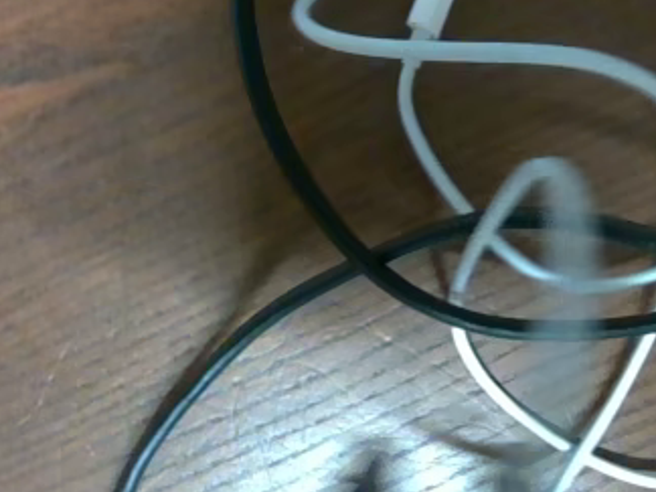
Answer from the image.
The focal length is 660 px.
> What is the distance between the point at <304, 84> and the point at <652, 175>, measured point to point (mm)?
88 mm
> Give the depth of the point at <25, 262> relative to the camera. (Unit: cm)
17 cm
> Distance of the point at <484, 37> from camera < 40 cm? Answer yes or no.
Yes
